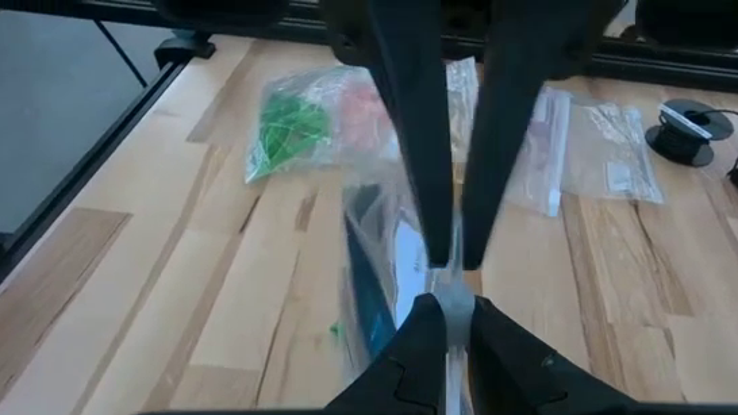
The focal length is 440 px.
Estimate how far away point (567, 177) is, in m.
0.396
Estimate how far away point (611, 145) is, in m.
0.433
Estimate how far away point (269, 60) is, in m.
0.492
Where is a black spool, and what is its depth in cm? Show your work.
Position in the image: (679, 142)
Edges: (661, 114), (710, 146)
Size in the image = sqrt((710 - 661)**2 + (146 - 114)**2) = 59 px
True size ~ 5.5 cm
Distance = focal length * true size / size in the image = 440 * 5.5 / 59 = 41.0 cm
